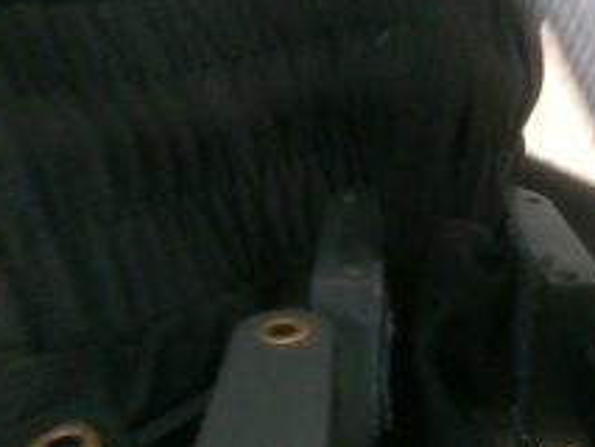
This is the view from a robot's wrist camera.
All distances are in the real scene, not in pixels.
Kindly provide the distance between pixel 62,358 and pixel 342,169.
~5.4 centimeters

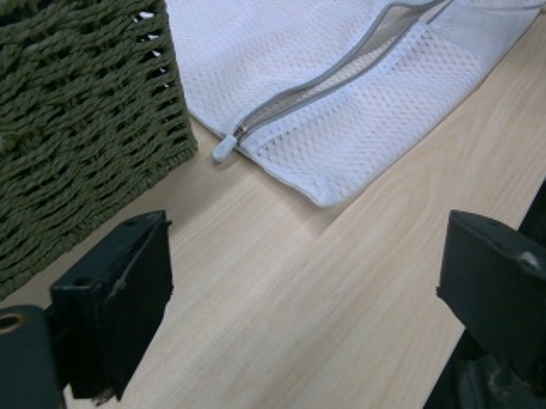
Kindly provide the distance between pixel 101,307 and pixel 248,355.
~12.0 centimeters

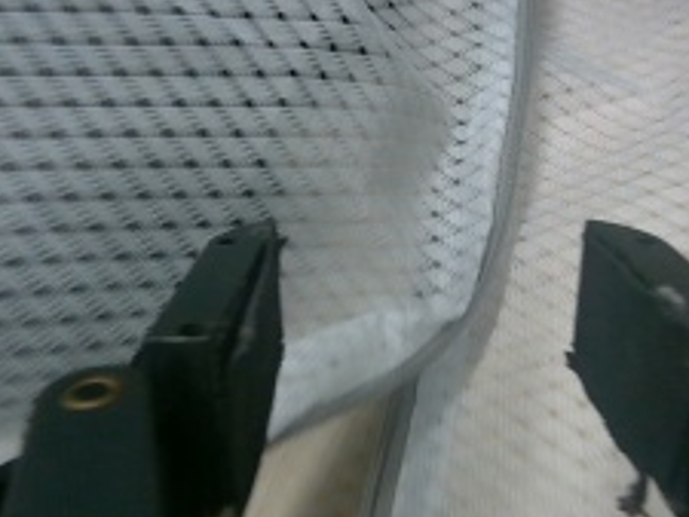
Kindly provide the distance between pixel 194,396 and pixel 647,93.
~16.9 centimeters

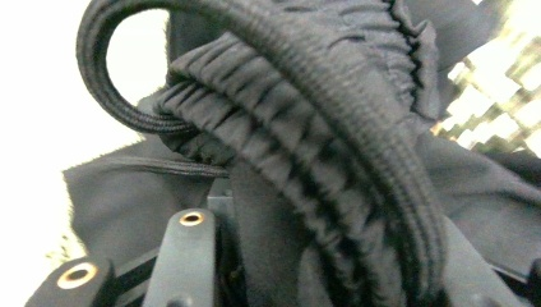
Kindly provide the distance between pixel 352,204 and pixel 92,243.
~13.5 centimeters

